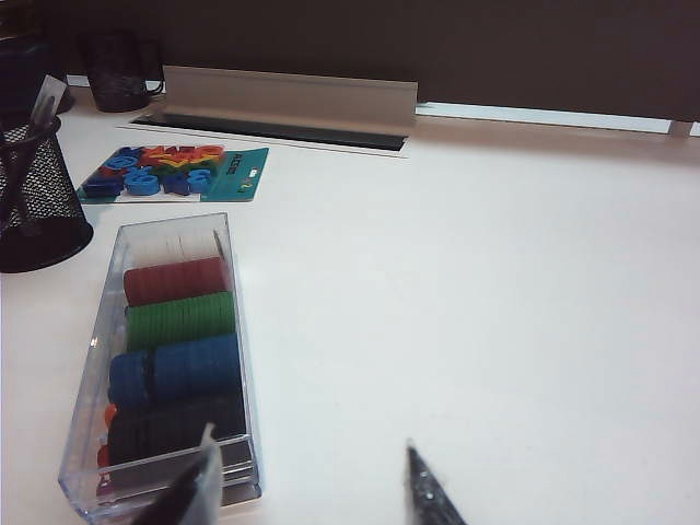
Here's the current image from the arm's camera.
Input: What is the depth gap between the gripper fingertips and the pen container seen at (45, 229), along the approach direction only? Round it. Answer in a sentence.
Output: The forward offset of the pen container seen at (45, 229) from the gripper's fingertips along the approach axis is 0.27 m.
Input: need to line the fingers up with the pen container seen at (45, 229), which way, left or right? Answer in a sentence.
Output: Measured against the claw, the pen container seen at (45, 229) lies left.
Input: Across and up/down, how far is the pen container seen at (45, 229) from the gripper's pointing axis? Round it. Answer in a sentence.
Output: In the gripper's own frame, pointing the fingers straight at the pen container seen at (45, 229) calls for a shift of 0.23 m left and 0.10 m down.
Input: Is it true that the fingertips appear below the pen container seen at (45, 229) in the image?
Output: Yes.
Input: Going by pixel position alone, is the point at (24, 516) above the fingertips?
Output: No.
